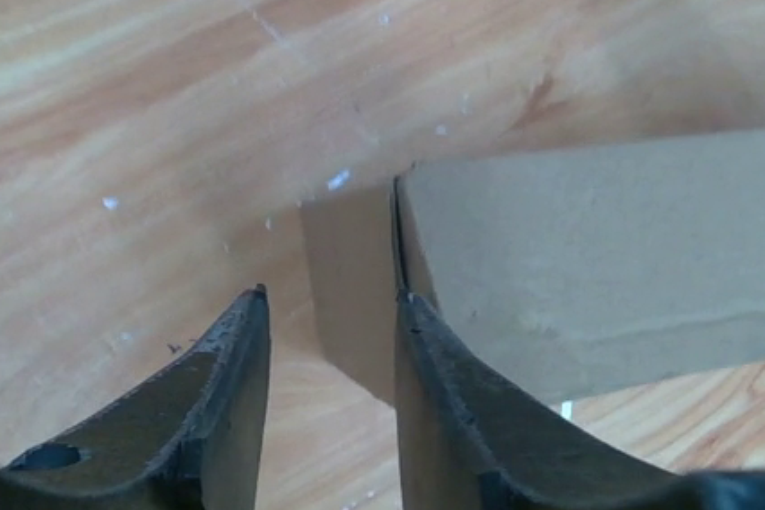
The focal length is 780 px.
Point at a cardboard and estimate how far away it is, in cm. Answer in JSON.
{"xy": [624, 264], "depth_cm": 16.2}
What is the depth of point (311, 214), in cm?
23.9
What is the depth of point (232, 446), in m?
0.09
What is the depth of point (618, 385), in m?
0.16
